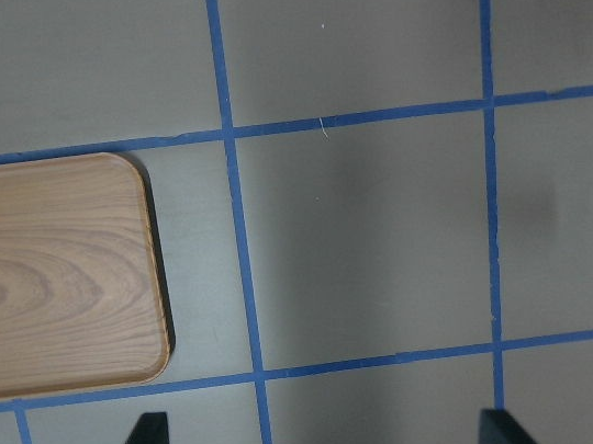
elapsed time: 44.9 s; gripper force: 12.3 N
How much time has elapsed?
44.9 s
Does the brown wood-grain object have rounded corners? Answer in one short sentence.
Yes, its visible corners are rounded.
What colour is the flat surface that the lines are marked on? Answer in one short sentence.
The surface is grey.
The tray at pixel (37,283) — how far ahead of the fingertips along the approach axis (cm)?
32.3 centimetres.
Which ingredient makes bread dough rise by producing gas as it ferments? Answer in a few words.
Yeast
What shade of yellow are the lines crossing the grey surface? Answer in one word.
Blue
